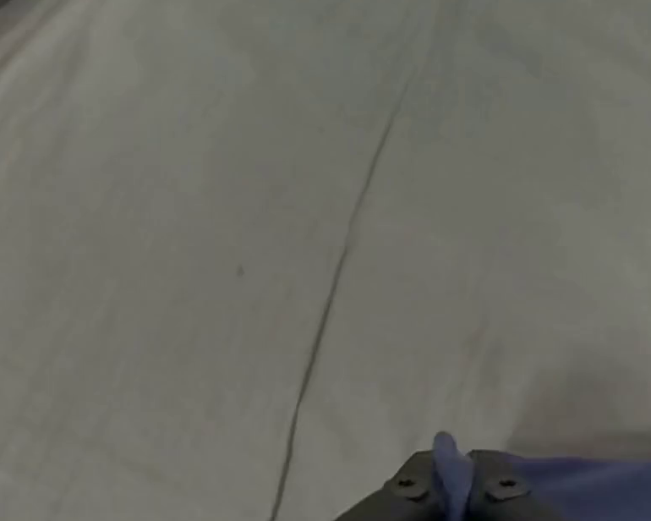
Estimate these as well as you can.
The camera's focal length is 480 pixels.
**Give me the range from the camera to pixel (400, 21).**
27.1 centimetres

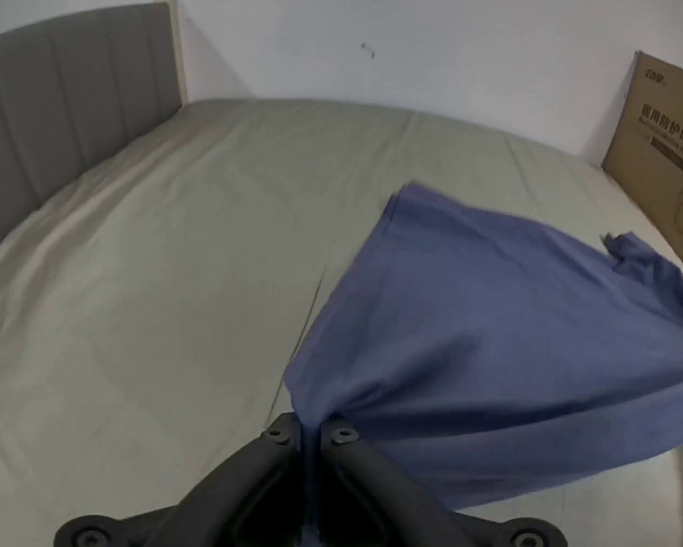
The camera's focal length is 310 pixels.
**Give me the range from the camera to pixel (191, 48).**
73.2 centimetres

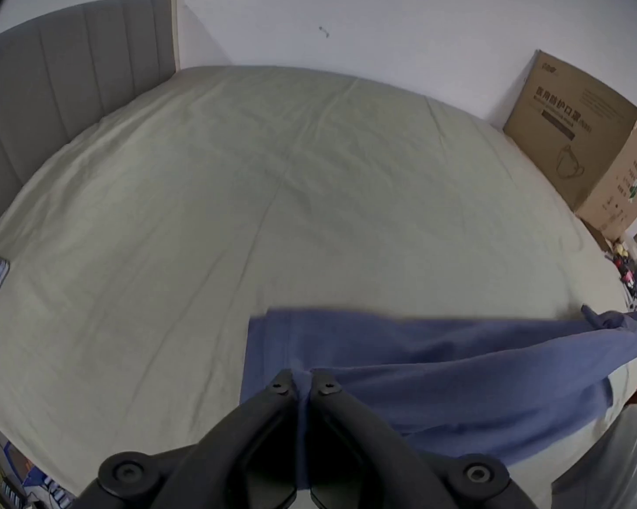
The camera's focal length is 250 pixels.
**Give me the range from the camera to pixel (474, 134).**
65.6 centimetres

